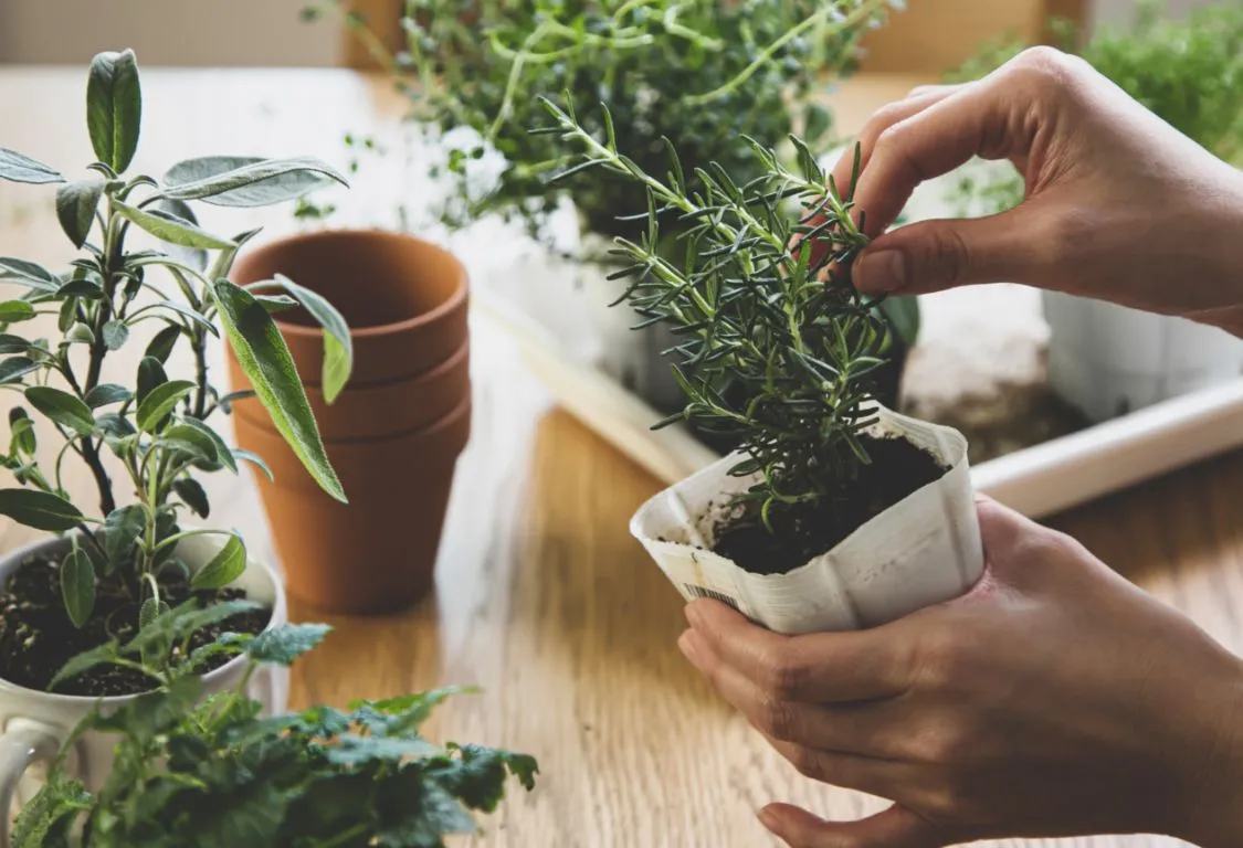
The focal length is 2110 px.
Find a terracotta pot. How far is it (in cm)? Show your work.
Location: (376, 401)
Edges: (234, 414), (467, 394)
Size in pixels = sqrt((467 - 234)^2 + (414 - 394)^2) = 234 px
Real size ≈ 7.9 cm
Depth = focal length * real size / size in pixels = 2110 * 7.9 / 234 = 71.2 cm
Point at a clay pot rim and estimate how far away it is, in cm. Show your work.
Location: (391, 437)
Edges: (250, 425), (469, 412)
Size in pixels = sqrt((469 - 250)^2 + (425 - 412)^2) = 219 px
Real size ≈ 7.5 cm
Depth = focal length * real size / size in pixels = 2110 * 7.5 / 219 = 72.3 cm
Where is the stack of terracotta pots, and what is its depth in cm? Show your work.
Location: (367, 417)
Edges: (356, 611), (375, 231)
Size in pixels = sqrt((375 - 356)^2 + (611 - 231)^2) = 380 px
Real size ≈ 13.3 cm
Depth = focal length * real size / size in pixels = 2110 * 13.3 / 380 = 73.8 cm
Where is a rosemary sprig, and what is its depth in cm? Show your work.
Location: (755, 310)
Edges: (606, 113), (844, 497)
Size in pixels = sqrt((844 - 606)^2 + (497 - 113)^2) = 452 px
Real size ≈ 12.7 cm
Depth = focal length * real size / size in pixels = 2110 * 12.7 / 452 = 59.3 cm
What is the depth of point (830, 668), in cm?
60.1
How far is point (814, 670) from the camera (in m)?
0.602
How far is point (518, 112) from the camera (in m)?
0.803
